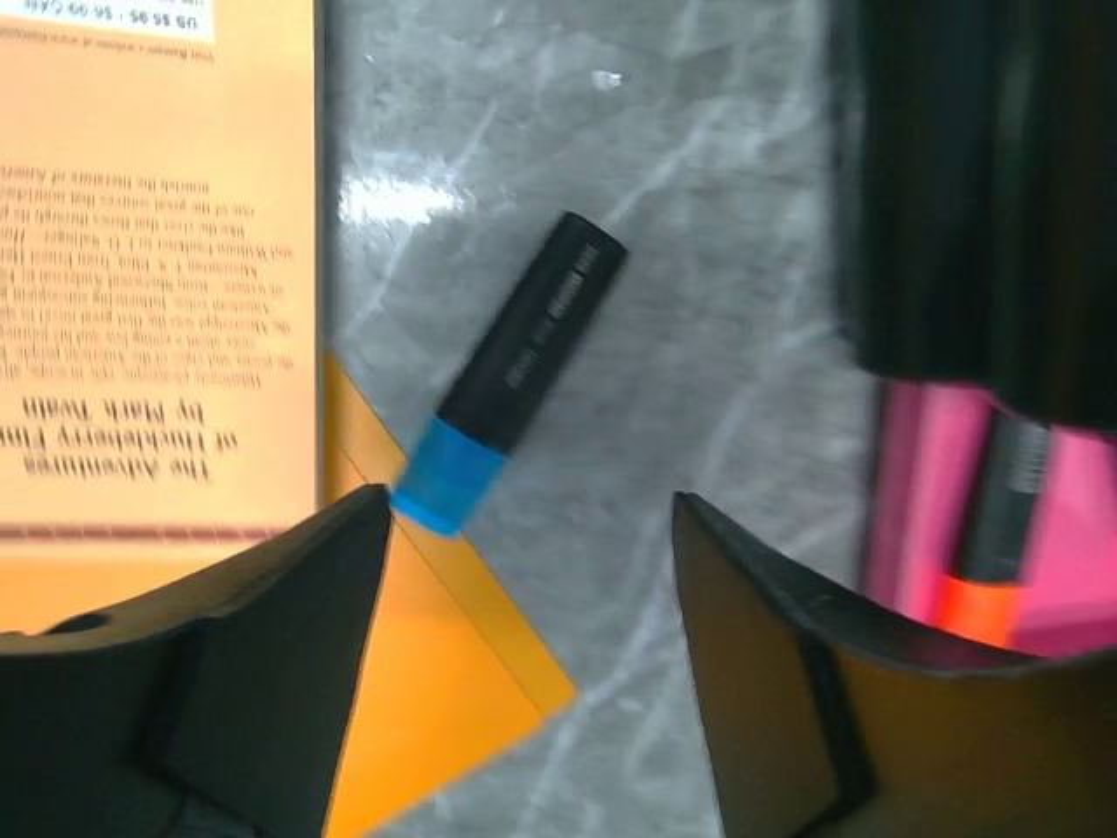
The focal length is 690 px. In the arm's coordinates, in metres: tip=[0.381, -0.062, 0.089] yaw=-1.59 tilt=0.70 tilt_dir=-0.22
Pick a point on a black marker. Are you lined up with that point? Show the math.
Black marker: at (494, 400)
Where the gripper would land if it went straight down: (504, 443)
Offset right in the image ≈ -0.003 m
Offset up in the image ≈ 0.014 m
Image right, in the arm's axes = (cos(yaw), sin(yaw)) = (cos(-1.59), sin(-1.59)) = (-0.019, -1.000)
Image up, in the arm's axes = (-sin(yaw), cos(yaw)) = (1.000, -0.019)
Move = offset right × image right + offset up × image up = -0.003 × (-0.019, -1.000) + 0.014 × (1.000, -0.019) = (0.014, 0.003) m
Goal = tip + move = (0.381, -0.062) + (0.014, 0.003) = (0.395, -0.059) m
Distance to move = √(0.014² + 0.003²) = 0.014 m
Lined up (within 0.02 m)? 0.014 < 0.02, so yes
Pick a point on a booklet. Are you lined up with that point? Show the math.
Booklet: at (161, 405)
Where the gripper would land if it went straight down: (504, 443)
Offset right in the image ≈ -0.094 m
Offset up in the image ≈ 0.014 m
Image right, in the arm's axes = (cos(yaw), sin(yaw)) = (cos(-1.59), sin(-1.59)) = (-0.019, -1.000)
Image up, in the arm's axes = (-sin(yaw), cos(yaw)) = (1.000, -0.019)
Move = offset right × image right + offset up × image up = -0.094 × (-0.019, -1.000) + 0.014 × (1.000, -0.019) = (0.016, 0.094) m
Goal = tip + move = (0.381, -0.062) + (0.016, 0.094) = (0.397, 0.032) m
Distance to move = √(0.016² + 0.094²) = 0.095 m
Lined up (within 0.02 m)? 0.095 ≥ 0.02, so no
